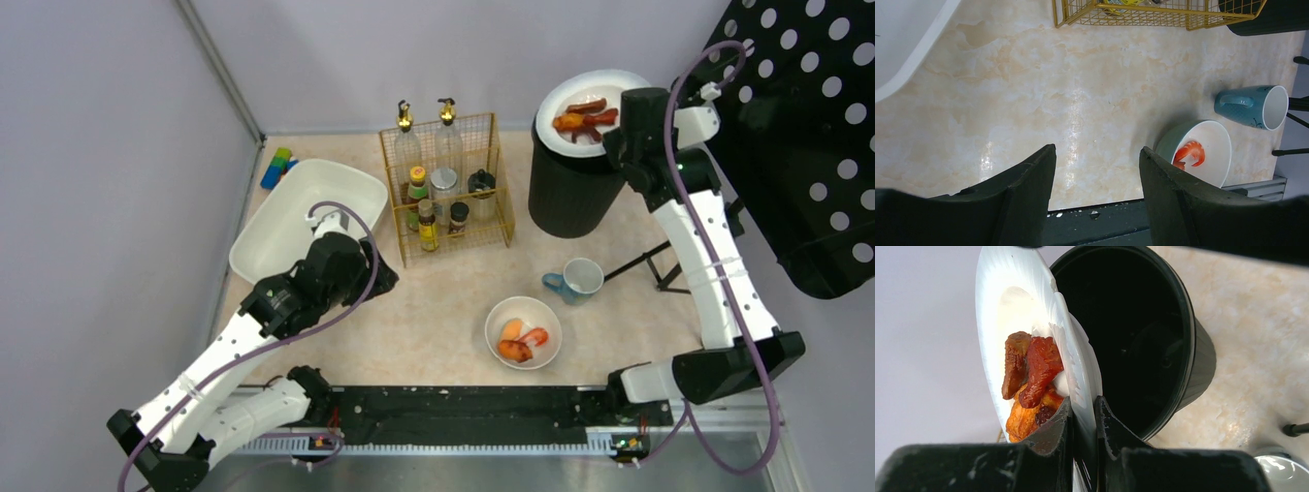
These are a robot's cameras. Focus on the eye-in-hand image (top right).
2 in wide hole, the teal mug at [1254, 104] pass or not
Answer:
No.
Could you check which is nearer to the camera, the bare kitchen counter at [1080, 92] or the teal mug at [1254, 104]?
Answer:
The bare kitchen counter.
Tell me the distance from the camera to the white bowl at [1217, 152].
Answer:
16.7 in.
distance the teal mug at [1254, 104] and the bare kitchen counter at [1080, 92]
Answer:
12.2 in.
